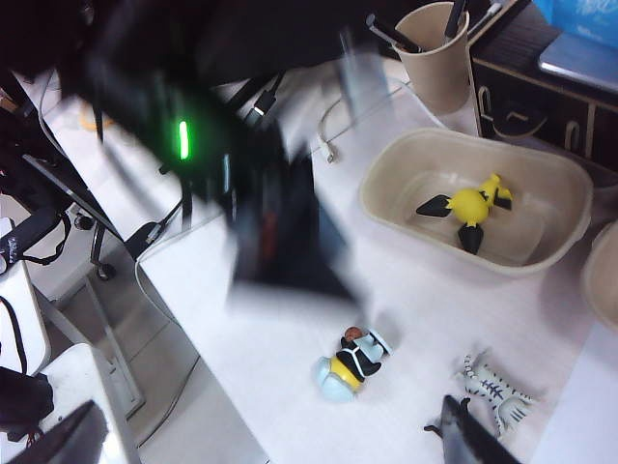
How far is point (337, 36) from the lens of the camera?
1.686 ft

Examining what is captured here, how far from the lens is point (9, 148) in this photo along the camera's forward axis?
4.318 ft

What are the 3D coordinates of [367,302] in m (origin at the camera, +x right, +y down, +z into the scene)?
(0.049, 0.067, 0.411)

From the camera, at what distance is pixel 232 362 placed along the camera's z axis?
1.428 feet

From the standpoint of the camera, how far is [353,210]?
1.550 feet

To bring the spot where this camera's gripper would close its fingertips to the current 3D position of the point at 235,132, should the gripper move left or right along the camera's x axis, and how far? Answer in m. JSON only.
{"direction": "left", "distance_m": 0.034}

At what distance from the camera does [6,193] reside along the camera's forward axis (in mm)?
1408

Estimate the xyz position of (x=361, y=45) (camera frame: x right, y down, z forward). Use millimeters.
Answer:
(56, -218, 521)

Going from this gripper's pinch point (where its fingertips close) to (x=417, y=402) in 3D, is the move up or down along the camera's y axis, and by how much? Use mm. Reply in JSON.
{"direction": "down", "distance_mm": 99}

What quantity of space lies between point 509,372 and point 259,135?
0.256 m

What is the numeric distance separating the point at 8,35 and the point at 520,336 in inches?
14.55

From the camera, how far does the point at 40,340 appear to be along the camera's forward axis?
110.0 centimetres

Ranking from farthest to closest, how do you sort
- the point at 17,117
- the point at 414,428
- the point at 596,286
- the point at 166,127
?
the point at 17,117 → the point at 414,428 → the point at 596,286 → the point at 166,127

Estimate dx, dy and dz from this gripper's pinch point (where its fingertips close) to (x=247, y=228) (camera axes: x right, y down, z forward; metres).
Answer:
(-0.022, -0.038, 0.106)

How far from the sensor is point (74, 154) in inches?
31.12

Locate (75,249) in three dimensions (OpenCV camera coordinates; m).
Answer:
(-1.076, 0.087, 1.990)

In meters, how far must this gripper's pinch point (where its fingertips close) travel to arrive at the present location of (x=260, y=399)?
0.331

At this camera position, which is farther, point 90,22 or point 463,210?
point 463,210

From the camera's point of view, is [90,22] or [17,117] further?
[17,117]

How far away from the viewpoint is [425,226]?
0.425m

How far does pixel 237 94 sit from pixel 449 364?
0.488m

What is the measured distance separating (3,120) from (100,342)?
82.2cm

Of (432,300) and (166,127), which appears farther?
(432,300)

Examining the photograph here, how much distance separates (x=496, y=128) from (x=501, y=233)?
9.2cm

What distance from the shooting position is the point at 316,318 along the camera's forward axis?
42.3 cm

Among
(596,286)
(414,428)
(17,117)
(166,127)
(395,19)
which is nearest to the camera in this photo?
(166,127)

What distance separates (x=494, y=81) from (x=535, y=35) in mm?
43
